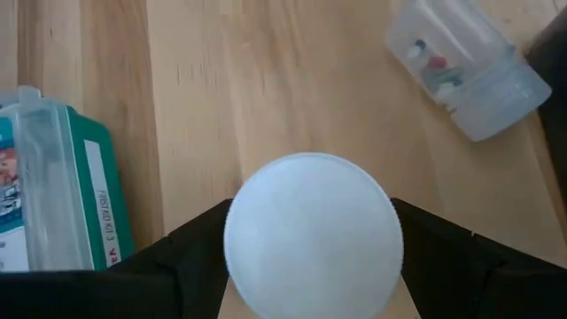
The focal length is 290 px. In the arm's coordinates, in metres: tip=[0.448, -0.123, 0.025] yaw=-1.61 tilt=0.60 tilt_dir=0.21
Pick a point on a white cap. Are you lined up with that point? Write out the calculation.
White cap: pixel (508, 91)
Where the gripper would land if lowered straight down: (317, 209)
Error right in the image: about 0.071 m
Error up in the image: about 0.043 m
Image right, in the arm's axes = (cos(yaw), sin(yaw)) = (cos(-1.61), sin(-1.61)) = (-0.039, -0.999)
Image up, in the arm's axes = (-sin(yaw), cos(yaw)) = (0.999, -0.039)
Move = error right * image right + error up * image up = 0.071 * (-0.039, -0.999) + 0.043 * (0.999, -0.039) = (0.040, -0.073) m
Target = tip + move = (0.448, -0.123) + (0.040, -0.073) = (0.488, -0.196) m
Distance to move = sqrt(0.040^2 + (-0.073)^2) = 0.083 m
Lined up (within 0.02 m)? 0.083 >= 0.02, so no
